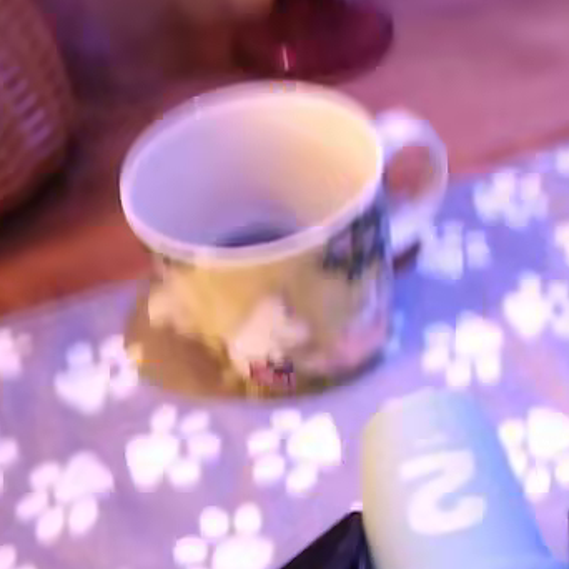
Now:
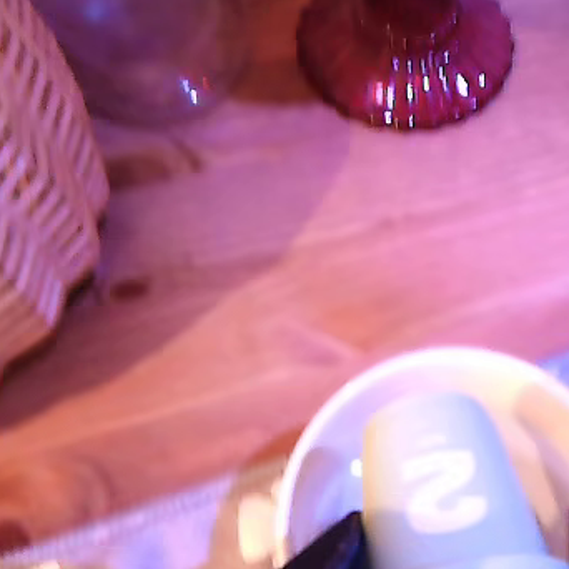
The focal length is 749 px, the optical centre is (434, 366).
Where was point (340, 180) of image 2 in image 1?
hidden
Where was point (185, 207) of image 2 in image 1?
[139, 137]
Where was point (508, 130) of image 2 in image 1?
[387, 75]
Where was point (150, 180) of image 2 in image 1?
[116, 125]
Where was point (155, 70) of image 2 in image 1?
[129, 68]
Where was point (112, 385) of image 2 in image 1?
[69, 236]
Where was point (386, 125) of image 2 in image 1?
[293, 78]
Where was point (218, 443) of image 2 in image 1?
[143, 262]
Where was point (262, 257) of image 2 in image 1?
hidden
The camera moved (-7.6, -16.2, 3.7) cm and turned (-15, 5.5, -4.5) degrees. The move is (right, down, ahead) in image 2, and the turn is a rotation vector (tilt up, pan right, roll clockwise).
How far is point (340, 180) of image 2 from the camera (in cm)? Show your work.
Same point in image 1: hidden, so can't triangulate
Estimated depth ~ 29.7 cm
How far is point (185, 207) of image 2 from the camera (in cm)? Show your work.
Same point in image 1: (139, 137)
Lens distortion: small
Corrected for the turn = (139, 137) rotated by (15, -5.5, 4.5) degrees = (36, -151)
Parallax in y = -151 - 207 = -358 px
Pixels from centre = -151 - 366 = -517 px
Depth = (focal length * move down - pixels from centre * move ahead) / parallax = (749 * (-16.2) - (-517) * 3.7) / (-358) = (-12133.8 - (-1912.9)) / (-358) = -10220.9 / (-358) = 28.6 cm
